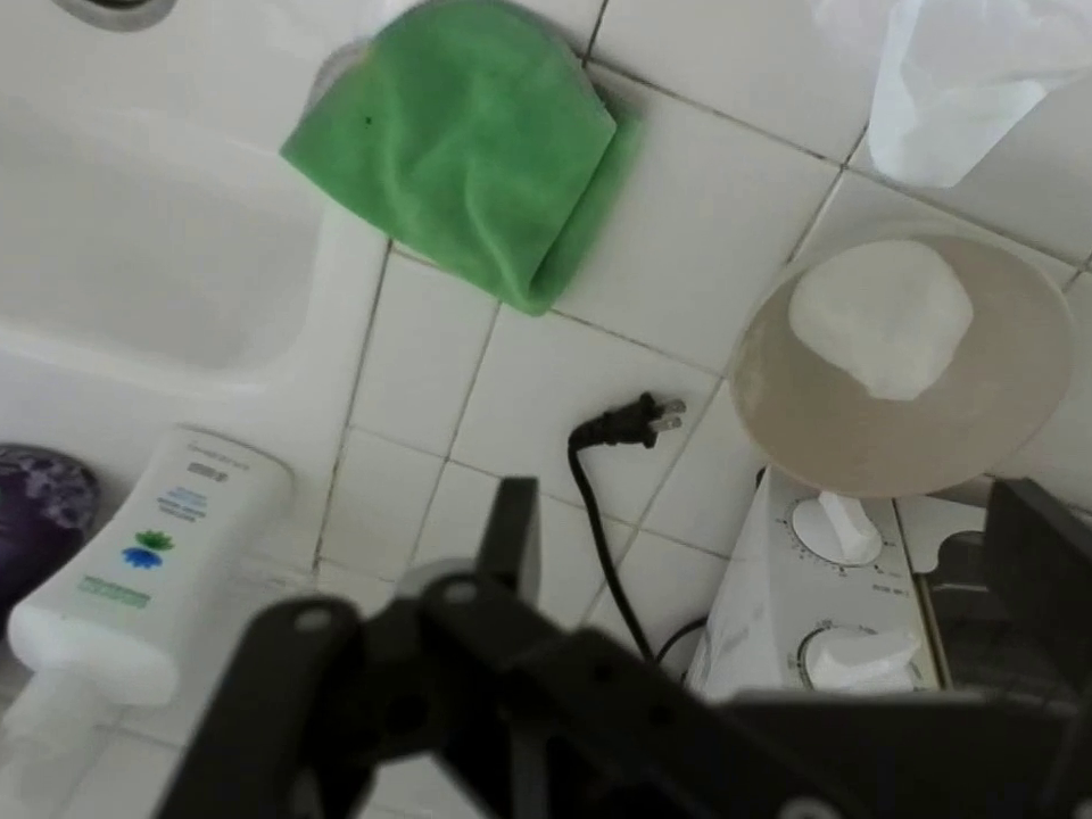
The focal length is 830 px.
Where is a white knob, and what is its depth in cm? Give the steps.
Location: (834, 527)
Endpoints: (810, 548), (865, 513)
Size in the image = √((865 − 810)² + (548 − 513)²) = 65 px
Actual size ≈ 2.8 cm
Distance = focal length × actual size ÷ size in the image = 830 × 2.8 ÷ 65 = 35.8 cm
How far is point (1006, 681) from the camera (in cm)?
39.2
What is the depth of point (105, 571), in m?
0.376
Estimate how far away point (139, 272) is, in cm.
44.3
